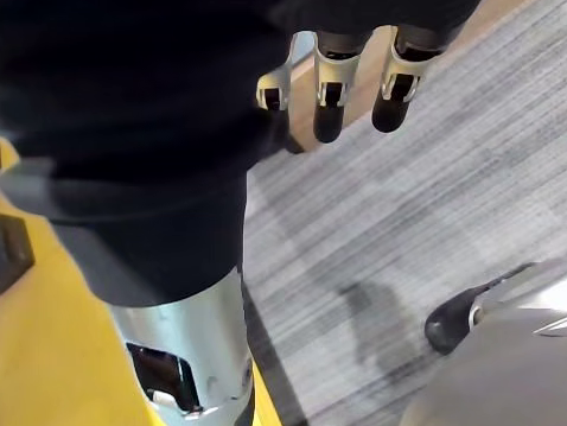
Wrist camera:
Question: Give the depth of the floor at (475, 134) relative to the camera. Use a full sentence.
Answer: Relative to the camera, the floor at (475, 134) sits at a depth of 61.5 centimeters.

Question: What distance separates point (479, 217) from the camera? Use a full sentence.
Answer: Seen from the camera, point (479, 217) lies at a depth of 58.3 centimeters.

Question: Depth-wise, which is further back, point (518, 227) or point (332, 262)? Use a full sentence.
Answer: Between point (518, 227) and point (332, 262), the object deeper in the scene is point (332, 262).

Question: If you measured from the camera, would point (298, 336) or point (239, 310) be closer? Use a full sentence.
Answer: In the depth comparison of point (298, 336) and point (239, 310), the closer one is point (239, 310).

